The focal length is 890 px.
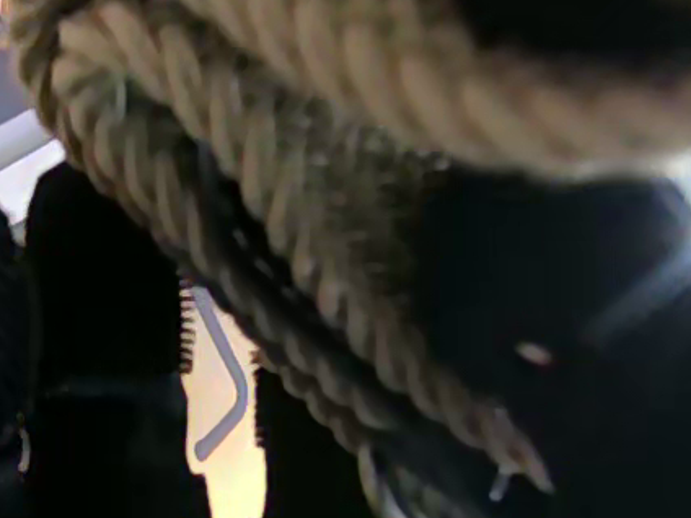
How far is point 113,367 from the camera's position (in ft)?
0.353

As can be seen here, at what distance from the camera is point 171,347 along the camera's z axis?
0.369ft

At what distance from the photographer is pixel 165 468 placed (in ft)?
0.361

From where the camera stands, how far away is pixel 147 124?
3.86 inches

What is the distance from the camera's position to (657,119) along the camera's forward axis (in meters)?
0.086

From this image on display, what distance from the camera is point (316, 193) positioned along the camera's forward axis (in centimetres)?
9.5

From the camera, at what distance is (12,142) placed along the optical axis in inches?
16.88
